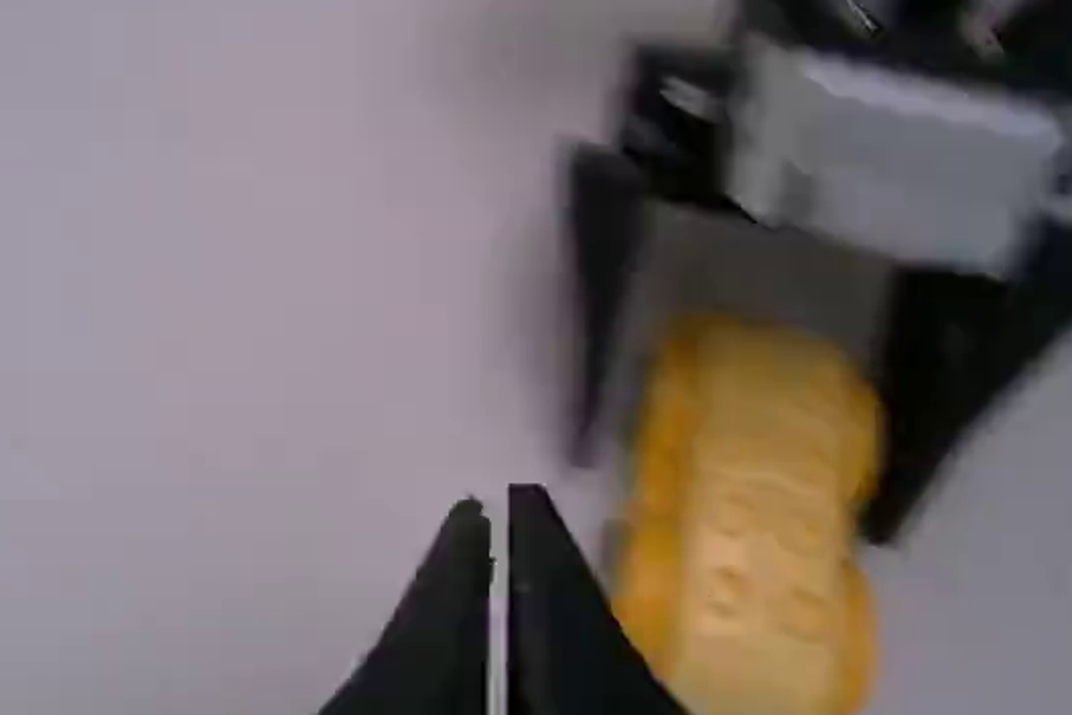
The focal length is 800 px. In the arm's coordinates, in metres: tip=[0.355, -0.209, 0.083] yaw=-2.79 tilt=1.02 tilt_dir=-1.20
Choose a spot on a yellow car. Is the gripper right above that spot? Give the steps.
Yellow car: at (754, 533)
Where the gripper would land: (517, 645)
Offset right in the picture ≈ 0.052 m
Offset up in the picture ≈ 0.018 m
Picture right, in the arm's axes = (cos(yaw), sin(yaw)) = (cos(-2.79), sin(-2.79)) = (-0.939, -0.344)
Picture up, in the arm's axes = (-sin(yaw), cos(yaw)) = (0.344, -0.939)
Move = offset right × picture right + offset up × picture up = 0.052 × (-0.939, -0.344) + 0.018 × (0.344, -0.939) = (-0.043, -0.035) m
Goal = tip + move = (0.355, -0.209) + (-0.043, -0.035) = (0.312, -0.244) m
Length of the move = √((-0.043)² + (-0.035)²) = 0.055 m
Lined up (within 0.02 m)? 0.055 ≥ 0.02, so no
